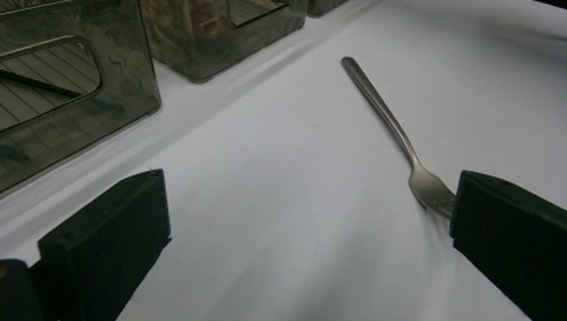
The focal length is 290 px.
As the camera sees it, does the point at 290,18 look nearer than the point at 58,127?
No

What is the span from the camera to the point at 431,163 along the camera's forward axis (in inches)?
7.61

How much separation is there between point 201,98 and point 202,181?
2.95 inches

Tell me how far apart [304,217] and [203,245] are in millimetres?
54

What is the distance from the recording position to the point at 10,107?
18.4 cm

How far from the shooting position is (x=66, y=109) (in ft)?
0.49

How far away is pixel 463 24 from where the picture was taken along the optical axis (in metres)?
0.35

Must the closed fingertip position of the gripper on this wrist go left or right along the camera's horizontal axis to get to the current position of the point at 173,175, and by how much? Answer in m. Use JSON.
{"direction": "left", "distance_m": 0.072}

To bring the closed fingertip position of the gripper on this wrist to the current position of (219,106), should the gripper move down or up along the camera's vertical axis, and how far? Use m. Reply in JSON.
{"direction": "up", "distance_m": 0.046}

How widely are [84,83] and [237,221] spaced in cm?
15.7

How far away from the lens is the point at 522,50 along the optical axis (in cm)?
32.2

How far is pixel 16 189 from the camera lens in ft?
0.49

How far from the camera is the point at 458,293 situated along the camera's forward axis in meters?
0.14

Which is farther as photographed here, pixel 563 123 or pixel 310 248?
pixel 563 123

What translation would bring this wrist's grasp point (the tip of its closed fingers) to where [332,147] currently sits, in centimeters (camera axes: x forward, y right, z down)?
(8.0, 2.3, -1.6)

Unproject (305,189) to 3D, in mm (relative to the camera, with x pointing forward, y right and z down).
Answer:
(169, 13, 17)

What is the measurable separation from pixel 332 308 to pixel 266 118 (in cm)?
12.7

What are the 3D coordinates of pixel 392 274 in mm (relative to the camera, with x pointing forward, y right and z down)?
(142, 53, 56)

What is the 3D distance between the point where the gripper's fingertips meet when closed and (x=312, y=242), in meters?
0.05

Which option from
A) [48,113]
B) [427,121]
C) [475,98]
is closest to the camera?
[48,113]

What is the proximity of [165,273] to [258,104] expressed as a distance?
0.13 metres

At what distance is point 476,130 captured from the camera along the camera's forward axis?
222 millimetres

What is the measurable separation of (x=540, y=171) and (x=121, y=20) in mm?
279

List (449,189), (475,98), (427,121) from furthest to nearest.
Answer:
(475,98)
(427,121)
(449,189)

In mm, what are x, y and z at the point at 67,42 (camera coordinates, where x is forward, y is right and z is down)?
(135, -101, -55)

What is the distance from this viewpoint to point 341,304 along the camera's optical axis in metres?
0.13
